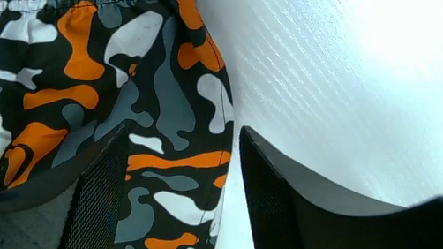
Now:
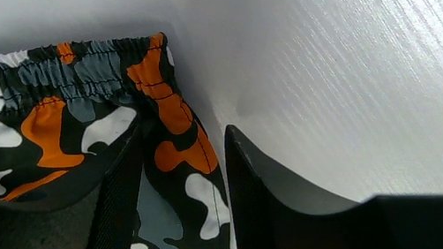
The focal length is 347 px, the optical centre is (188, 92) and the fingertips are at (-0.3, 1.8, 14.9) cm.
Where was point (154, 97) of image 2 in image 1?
out of view
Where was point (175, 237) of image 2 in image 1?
[187, 129]
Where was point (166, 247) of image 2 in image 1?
[178, 141]
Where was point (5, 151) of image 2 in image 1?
[41, 46]
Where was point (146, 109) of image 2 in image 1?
[168, 7]
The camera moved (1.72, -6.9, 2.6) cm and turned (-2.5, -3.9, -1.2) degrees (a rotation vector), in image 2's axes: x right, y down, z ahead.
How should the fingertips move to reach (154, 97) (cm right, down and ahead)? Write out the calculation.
Same point in image 1: out of view, so can't triangulate
Estimated depth ≈ 15.3 cm
Right of the camera = (x - centre x) * depth / focal length = (154 - 188) * 15.3 / 347 = -1.5 cm
Down from the camera = (y - centre y) * depth / focal length = (97 - 92) * 15.3 / 347 = 0.2 cm
Offset = (right, down, depth) - fingertips = (-1.5, 0.2, 15.3) - (-0.3, 1.8, 14.9) = (-1.2, -1.6, 0.4) cm
Would closing now pinch that exact spot? maybe
